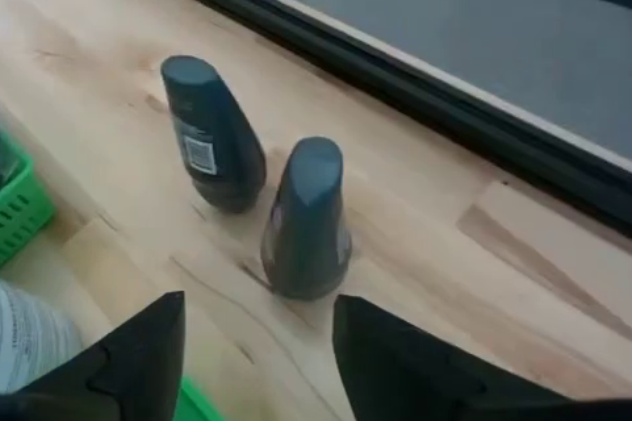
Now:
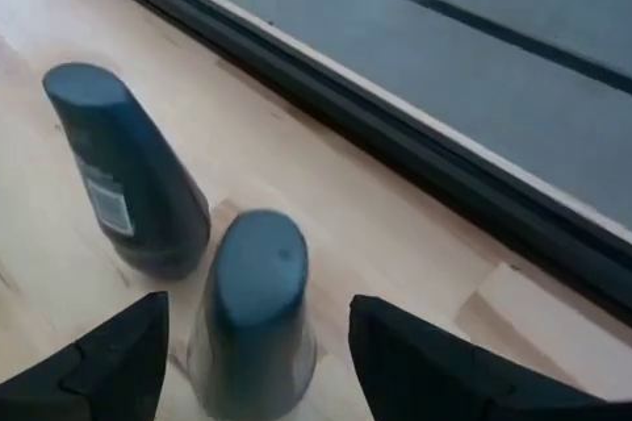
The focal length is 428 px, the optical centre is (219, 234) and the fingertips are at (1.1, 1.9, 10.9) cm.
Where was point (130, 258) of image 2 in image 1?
[210, 195]
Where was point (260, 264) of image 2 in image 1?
[315, 167]
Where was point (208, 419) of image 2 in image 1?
[274, 300]
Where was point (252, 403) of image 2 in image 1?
[308, 273]
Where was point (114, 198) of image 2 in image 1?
[205, 146]
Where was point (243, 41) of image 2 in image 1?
[278, 20]
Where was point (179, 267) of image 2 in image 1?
[244, 201]
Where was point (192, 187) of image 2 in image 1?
[255, 137]
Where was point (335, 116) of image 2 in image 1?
[356, 74]
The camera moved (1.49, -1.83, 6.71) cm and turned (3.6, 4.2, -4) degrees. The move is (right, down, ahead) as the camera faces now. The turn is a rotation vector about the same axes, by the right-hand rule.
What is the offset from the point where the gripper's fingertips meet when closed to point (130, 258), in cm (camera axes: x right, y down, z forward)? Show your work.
In image 1: (210, 195)
Lens distortion: small
Without the rotation = (210, 195) rotated by (-3.6, -4.2, 4) degrees = (180, 220)
Shift in x = 180 - 130 = 50 px
Pixels from centre = 180 - 219 = -39 px
Depth = (focal length * move right - pixels from centre * move ahead) / shift = (428 * 1.49 - (-39) * 6.71) / 50 = (637.72 - (-261.69)) / 50 = 899.41 / 50 = 18.0 cm
Right of the camera = (x - centre x) * depth / focal length = (130 - 219) * 18.0 / 428 = -3.7 cm
Down from the camera = (y - centre y) * depth / focal length = (258 - 234) * 18.0 / 428 = 1.0 cm
From the fingertips = (right, down, depth) - fingertips = (-3.7, 1.0, 18.0) - (1.1, 1.9, 10.9) = (-4.8, -0.9, 7.1) cm
Between the fingers? no
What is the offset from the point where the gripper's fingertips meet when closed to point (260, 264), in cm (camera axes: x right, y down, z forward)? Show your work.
In image 1: (315, 167)
Lens distortion: small
Without the rotation = (315, 167) rotated by (-3.6, -4.2, 4) degrees = (285, 201)
Shift in y = 201 - 264 = -63 px
Pixels from centre = 201 - 234 = -33 px
Depth = (focal length * move down - pixels from centre * move ahead) / shift = (428 * (-1.83) - (-33) * 6.71) / (-63) = (-783.24 - (-221.43)) / (-63) = -561.81 / (-63) = 8.9 cm
Right of the camera = (x - centre x) * depth / focal length = (260 - 219) * 8.9 / 428 = 0.9 cm
Down from the camera = (y - centre y) * depth / focal length = (264 - 234) * 8.9 / 428 = 0.6 cm
From the fingertips = (right, down, depth) - fingertips = (0.9, 0.6, 8.9) - (1.1, 1.9, 10.9) = (-0.2, -1.3, -2.0) cm
Between the fingers? no
